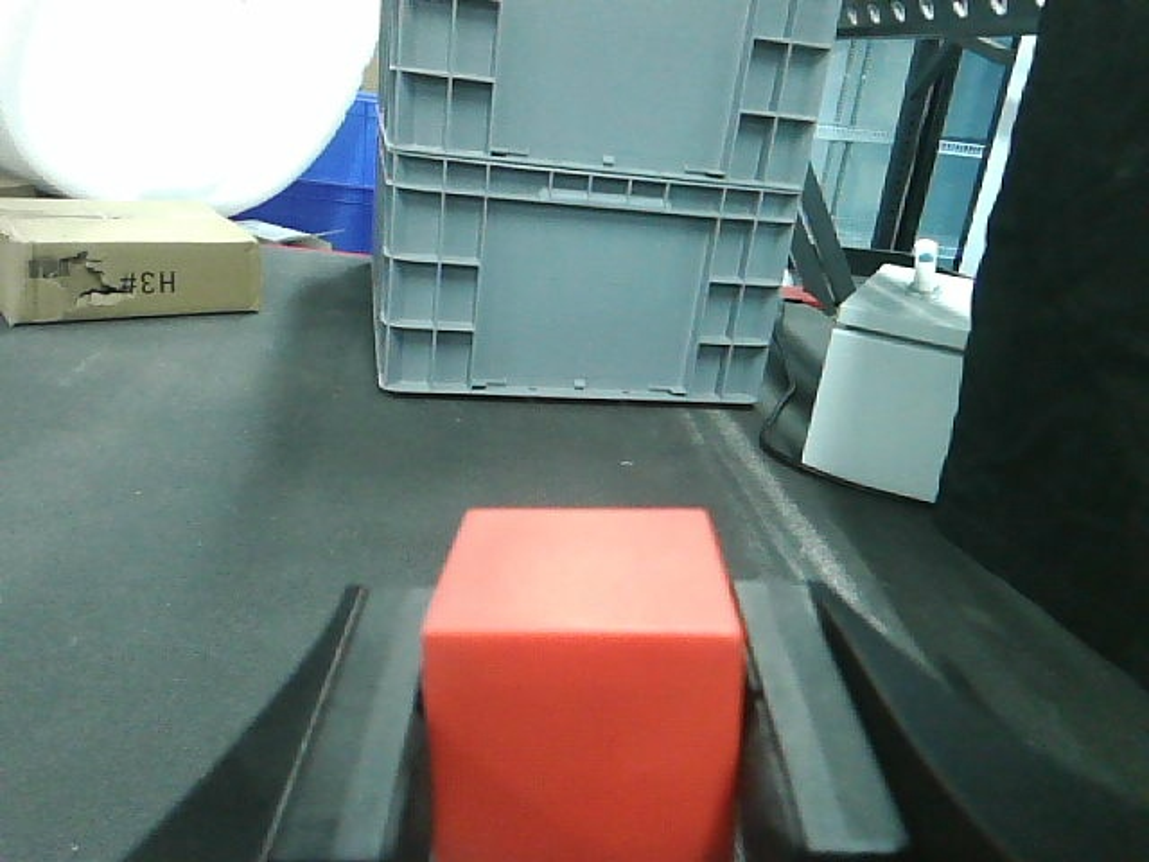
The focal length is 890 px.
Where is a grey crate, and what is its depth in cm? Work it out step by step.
Location: (577, 268)
Endpoints: (569, 395), (590, 172)
Apparent span = √((590 − 569)² + (395 − 172)²) = 224 px
Real span ≈ 21.7 cm
Distance from the camera = focal length × real span ÷ apparent span = 890 × 21.7 ÷ 224 = 86.2 cm
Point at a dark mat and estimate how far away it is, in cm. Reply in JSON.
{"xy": [214, 501], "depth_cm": 62.6}
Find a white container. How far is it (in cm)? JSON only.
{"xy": [887, 385], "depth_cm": 73.4}
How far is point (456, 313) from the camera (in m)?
0.837
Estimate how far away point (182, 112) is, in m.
1.185
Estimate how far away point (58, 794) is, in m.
0.375
